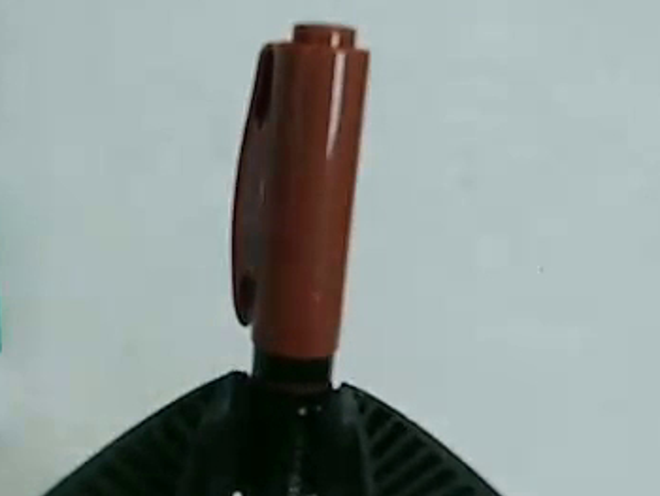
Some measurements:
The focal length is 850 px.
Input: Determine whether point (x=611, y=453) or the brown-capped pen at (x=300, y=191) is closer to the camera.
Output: The brown-capped pen at (x=300, y=191)
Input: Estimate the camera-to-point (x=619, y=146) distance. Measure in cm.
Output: 31.2 centimetres
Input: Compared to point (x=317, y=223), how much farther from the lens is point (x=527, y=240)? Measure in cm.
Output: 18.4 centimetres
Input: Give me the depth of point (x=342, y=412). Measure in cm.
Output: 12.4 centimetres
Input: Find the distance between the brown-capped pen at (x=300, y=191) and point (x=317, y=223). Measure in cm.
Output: 0.5 centimetres
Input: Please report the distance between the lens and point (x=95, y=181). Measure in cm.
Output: 26.7 centimetres
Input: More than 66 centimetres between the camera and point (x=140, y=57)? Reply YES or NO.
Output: NO
